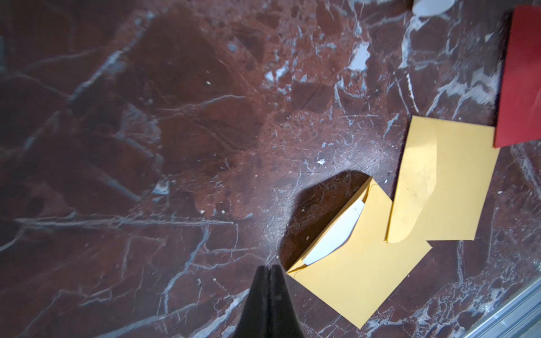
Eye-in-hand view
To line up with the open envelope @ (x=359, y=264), should the gripper sidestep left or right?
right
The white card @ (x=333, y=234) right or left of gripper?
right
i'm wondering: would 40 mm forward take the fingertips past the white card @ (x=333, y=234)? Write 1 for yes and 0 for no.
0
